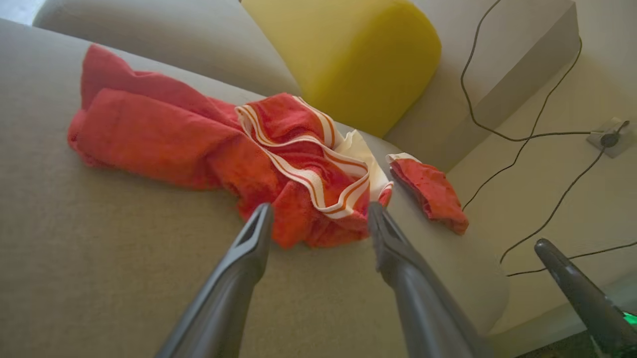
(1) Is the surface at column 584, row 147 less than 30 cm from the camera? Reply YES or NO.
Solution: NO
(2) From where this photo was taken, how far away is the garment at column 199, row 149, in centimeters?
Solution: 17.8
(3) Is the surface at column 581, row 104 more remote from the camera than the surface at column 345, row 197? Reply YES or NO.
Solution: YES
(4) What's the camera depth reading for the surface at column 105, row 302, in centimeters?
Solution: 12.8
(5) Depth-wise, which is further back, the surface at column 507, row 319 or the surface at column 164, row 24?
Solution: surface at column 507, row 319
